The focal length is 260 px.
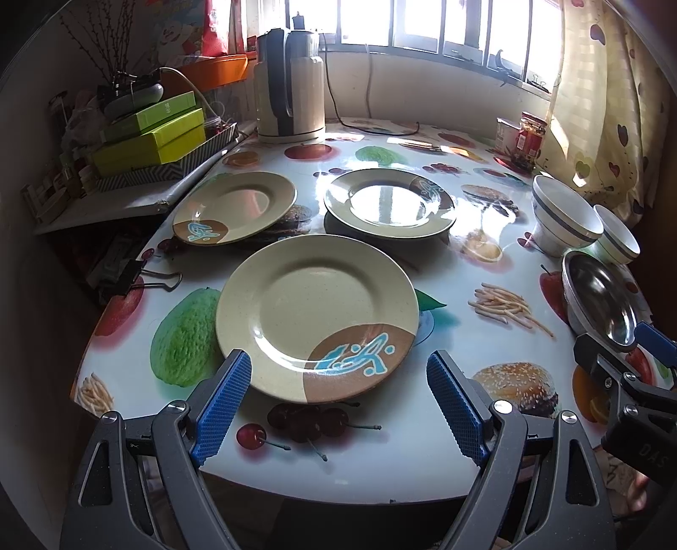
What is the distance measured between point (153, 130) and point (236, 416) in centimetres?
46.9

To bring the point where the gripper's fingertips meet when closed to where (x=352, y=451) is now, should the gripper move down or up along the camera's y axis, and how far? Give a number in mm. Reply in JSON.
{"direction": "down", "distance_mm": 63}

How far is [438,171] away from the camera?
14.50 inches

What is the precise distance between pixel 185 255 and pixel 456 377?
263 mm

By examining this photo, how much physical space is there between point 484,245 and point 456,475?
0.742ft

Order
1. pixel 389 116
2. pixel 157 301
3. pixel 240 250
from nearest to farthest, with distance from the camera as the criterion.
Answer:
pixel 157 301
pixel 240 250
pixel 389 116

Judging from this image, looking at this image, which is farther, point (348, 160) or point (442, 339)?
point (348, 160)

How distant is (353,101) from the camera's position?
59.5cm

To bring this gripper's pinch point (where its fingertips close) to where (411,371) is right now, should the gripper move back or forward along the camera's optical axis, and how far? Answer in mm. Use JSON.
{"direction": "forward", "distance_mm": 32}

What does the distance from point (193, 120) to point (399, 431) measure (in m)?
0.583

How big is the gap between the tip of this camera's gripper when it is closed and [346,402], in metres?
0.043

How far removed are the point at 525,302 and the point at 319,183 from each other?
0.280 meters

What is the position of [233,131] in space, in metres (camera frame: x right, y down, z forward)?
(-0.235, -0.347, 0.483)

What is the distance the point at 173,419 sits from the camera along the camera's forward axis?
0.061 meters

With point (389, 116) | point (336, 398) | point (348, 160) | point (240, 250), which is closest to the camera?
point (336, 398)

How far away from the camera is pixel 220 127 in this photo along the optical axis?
479 mm

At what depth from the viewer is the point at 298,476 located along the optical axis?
4.65 inches

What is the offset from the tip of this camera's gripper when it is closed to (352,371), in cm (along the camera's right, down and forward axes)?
(1.0, 1.9, 2.3)

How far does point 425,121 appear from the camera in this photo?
0.607 metres

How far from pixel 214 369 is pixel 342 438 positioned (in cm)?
9.8

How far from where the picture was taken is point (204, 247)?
0.245 m

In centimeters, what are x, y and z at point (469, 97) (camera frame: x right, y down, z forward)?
(37.9, -53.1, 52.6)

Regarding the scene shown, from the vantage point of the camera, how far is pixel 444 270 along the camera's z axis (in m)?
0.223

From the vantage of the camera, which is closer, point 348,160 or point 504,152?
point 348,160

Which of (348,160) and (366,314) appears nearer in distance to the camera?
(366,314)

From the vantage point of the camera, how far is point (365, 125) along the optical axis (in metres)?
0.538

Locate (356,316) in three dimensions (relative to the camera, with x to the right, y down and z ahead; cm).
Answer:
(1.4, 2.3, 18.8)
